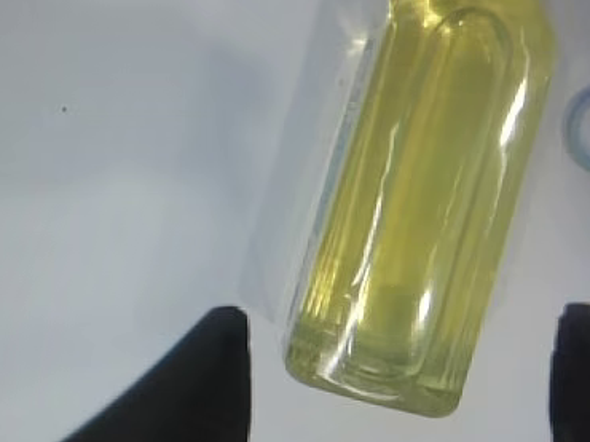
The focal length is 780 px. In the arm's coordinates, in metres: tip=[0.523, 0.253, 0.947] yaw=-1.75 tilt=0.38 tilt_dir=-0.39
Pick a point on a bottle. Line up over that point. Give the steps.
Bottle: at (415, 211)
Spot straight below the gripper: (363, 256)
Offset right in the image ≈ 0.016 m
Offset up in the image ≈ 0.014 m
Image right, in the arm's axes = (cos(yaw), sin(yaw)) = (cos(-1.75), sin(-1.75)) = (-0.178, -0.984)
Image up, in the arm's axes = (-sin(yaw), cos(yaw)) = (0.984, -0.178)
Move = offset right × image right + offset up × image up = 0.016 × (-0.178, -0.984) + 0.014 × (0.984, -0.178) = (0.011, -0.018) m
New position = tip + move = (0.523, 0.253) + (0.011, -0.018) = (0.534, 0.235) m
Distance to move = √(0.011² + (-0.018)²) = 0.021 m
Lined up already (within 0.02 m)? 0.021 ≥ 0.02, so no
